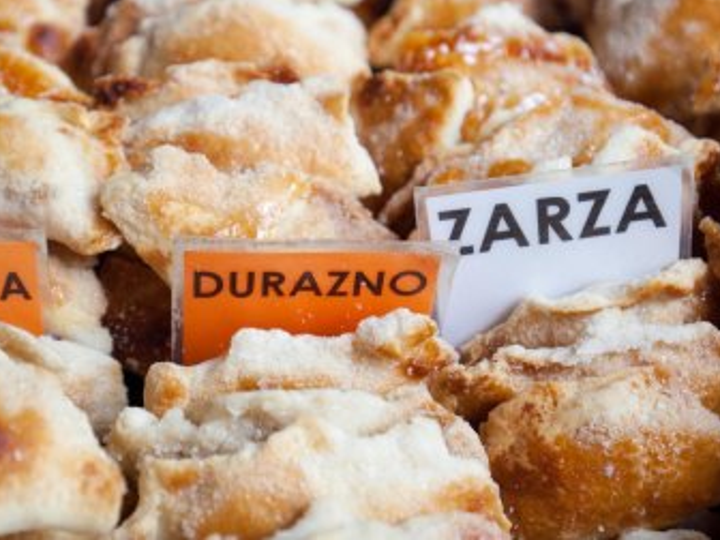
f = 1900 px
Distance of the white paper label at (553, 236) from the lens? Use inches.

24.1 inches.

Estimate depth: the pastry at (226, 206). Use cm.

59.7 centimetres.

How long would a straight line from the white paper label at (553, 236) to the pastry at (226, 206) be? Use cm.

10.6 centimetres.

